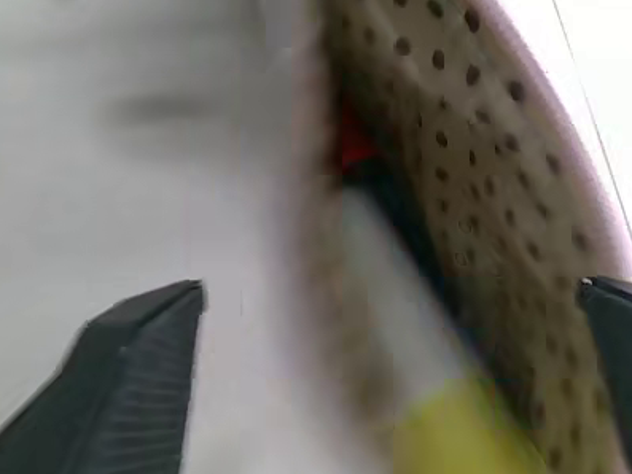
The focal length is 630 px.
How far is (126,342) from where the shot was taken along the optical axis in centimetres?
7.3

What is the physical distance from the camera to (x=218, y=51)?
0.213m

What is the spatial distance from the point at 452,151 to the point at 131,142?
0.096 m

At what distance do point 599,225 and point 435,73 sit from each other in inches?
2.37

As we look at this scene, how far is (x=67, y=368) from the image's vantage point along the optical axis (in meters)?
0.071

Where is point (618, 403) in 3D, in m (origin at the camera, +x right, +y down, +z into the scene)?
(0.044, 0.024, 0.089)

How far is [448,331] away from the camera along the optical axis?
0.225 meters

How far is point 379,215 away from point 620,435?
147mm

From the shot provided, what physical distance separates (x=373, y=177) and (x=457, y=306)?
0.056m

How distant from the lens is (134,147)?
190 mm

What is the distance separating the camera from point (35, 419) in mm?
64

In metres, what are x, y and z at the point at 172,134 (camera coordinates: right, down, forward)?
(-0.044, -0.031, 0.197)

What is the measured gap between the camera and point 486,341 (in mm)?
212

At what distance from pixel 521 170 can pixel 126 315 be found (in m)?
0.120

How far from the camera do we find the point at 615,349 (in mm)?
90

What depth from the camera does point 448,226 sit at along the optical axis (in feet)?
0.687

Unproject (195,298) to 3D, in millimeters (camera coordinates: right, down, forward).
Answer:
(-19, 10, 99)

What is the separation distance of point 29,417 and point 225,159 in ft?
0.475
